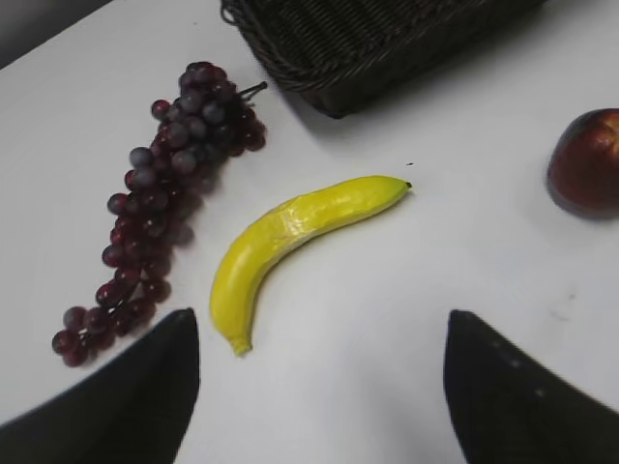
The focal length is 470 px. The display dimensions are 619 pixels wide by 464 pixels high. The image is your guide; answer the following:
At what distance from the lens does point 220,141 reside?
0.398 meters

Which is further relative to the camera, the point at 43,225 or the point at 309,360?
the point at 43,225

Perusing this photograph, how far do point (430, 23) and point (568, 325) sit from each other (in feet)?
0.760

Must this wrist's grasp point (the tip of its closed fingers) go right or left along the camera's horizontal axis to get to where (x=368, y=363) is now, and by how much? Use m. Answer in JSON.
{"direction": "right", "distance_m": 0.040}

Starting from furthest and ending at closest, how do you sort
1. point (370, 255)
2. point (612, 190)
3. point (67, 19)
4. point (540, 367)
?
point (67, 19)
point (370, 255)
point (612, 190)
point (540, 367)

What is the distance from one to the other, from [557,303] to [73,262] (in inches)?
15.14

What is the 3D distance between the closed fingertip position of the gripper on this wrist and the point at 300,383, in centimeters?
24.6

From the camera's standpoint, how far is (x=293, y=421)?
0.341m

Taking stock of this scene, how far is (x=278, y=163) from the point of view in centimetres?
41.4

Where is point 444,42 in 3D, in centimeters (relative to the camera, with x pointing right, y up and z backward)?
(11.0, 14.2, -38.9)

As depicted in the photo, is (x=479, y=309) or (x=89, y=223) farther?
(x=89, y=223)

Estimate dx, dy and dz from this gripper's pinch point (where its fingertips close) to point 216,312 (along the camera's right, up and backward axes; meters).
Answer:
(-0.071, -0.039, -0.229)

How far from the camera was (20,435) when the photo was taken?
0.067 metres

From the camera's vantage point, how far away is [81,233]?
416 millimetres

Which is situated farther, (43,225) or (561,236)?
(43,225)

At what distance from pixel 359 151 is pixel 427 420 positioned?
21.4cm

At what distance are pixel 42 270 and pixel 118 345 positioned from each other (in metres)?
0.101

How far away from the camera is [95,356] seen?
37.6 centimetres

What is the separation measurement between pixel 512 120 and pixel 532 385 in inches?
14.05

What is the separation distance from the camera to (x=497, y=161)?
0.387 metres

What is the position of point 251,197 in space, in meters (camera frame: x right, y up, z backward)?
(-0.049, 0.016, -0.406)

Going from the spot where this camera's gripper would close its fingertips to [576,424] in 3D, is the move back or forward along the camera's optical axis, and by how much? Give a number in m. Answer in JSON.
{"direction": "back", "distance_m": 0.049}

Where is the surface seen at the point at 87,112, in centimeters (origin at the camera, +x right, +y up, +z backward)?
(-21.3, 9.9, -46.0)

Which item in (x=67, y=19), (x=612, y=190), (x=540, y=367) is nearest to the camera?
(x=540, y=367)

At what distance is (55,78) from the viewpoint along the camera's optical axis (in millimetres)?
479

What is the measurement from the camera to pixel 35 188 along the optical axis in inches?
17.25

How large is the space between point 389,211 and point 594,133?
14.9cm
